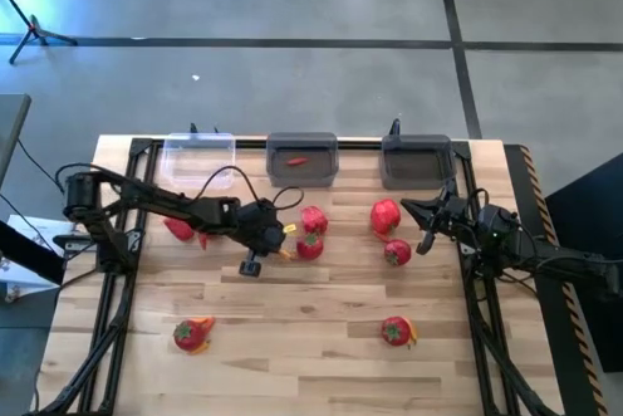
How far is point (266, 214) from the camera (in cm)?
86.3
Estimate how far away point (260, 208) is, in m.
0.852
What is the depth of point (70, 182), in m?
0.692
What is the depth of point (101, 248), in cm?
88.1
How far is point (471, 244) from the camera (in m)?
0.874
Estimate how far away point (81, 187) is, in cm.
68.8
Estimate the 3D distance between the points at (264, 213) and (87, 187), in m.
0.342
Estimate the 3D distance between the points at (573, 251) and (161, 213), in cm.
86.0
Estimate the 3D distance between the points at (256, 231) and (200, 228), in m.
0.153
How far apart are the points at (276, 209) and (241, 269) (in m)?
0.170
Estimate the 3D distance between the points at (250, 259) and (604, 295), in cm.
79.3
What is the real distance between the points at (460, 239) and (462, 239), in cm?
0.5
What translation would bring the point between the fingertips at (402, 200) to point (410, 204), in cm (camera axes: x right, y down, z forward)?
1.3, 0.9, -1.3
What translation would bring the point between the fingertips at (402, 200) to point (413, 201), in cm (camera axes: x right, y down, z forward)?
2.3, 0.3, -1.2
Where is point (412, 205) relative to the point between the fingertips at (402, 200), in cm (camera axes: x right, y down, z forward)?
1.8, 1.2, -1.6
